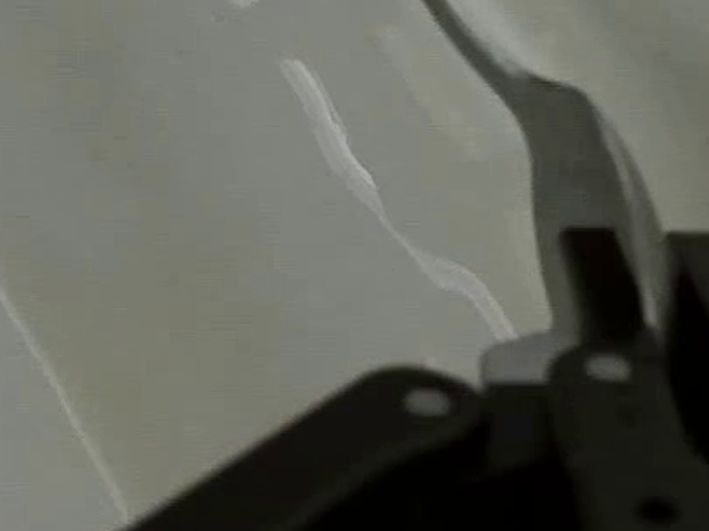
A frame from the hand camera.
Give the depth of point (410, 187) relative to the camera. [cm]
24.0
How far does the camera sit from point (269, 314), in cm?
25.5
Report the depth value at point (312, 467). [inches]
4.4
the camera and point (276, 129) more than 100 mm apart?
yes
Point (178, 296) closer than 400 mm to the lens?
yes
